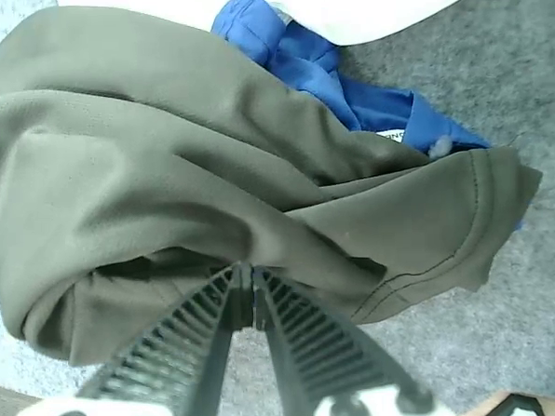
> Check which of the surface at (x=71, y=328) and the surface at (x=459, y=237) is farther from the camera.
surface at (x=459, y=237)
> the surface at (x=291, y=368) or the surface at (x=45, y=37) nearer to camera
surface at (x=291, y=368)
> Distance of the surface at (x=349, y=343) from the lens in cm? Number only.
9.5
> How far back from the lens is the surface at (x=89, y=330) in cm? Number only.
15.0
